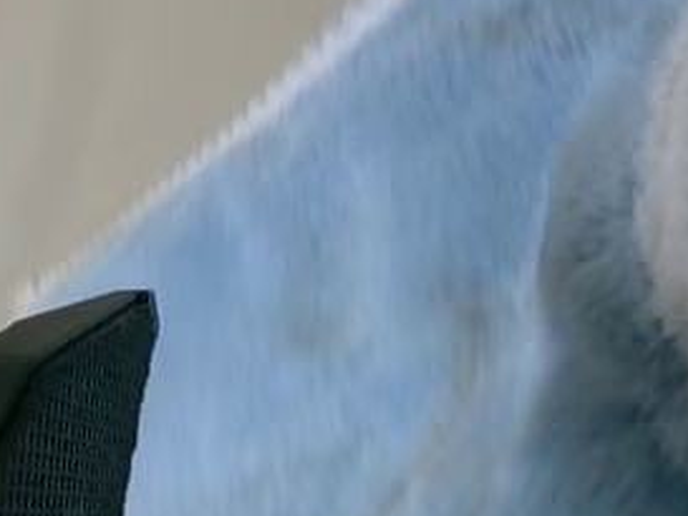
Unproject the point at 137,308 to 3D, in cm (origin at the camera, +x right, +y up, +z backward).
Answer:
(-2.0, -0.5, -9.7)

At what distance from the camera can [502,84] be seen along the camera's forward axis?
0.435ft

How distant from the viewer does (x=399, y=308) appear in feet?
0.472

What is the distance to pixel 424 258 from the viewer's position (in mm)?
141

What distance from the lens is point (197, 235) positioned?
0.201m

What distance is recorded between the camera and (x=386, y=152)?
0.501 ft

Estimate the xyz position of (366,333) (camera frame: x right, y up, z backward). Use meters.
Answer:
(0.003, -0.011, -0.149)

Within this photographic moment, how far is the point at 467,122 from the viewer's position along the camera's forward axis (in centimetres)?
13.8

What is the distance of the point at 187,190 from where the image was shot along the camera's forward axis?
20.6 cm

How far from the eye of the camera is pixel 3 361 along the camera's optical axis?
78 millimetres

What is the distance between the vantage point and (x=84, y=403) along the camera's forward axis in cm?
8.4

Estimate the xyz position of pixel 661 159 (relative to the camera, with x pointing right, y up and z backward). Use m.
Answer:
(0.024, 0.007, -0.074)
